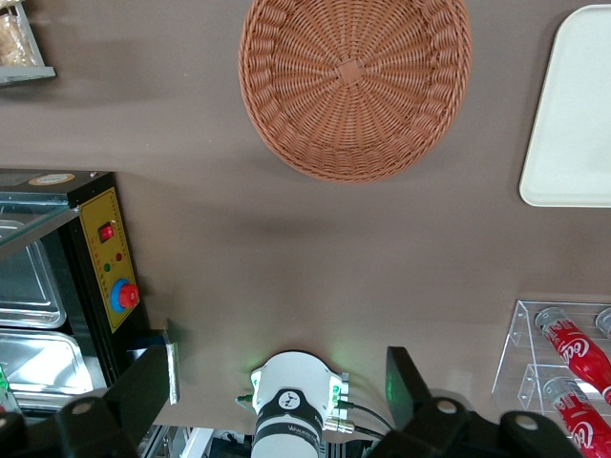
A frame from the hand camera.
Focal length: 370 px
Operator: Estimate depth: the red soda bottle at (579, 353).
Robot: 21.9 inches
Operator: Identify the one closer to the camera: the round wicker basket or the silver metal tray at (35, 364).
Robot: The round wicker basket
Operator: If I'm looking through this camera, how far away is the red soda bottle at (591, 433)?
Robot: 19.6 inches
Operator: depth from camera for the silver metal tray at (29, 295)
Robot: 23.8 inches
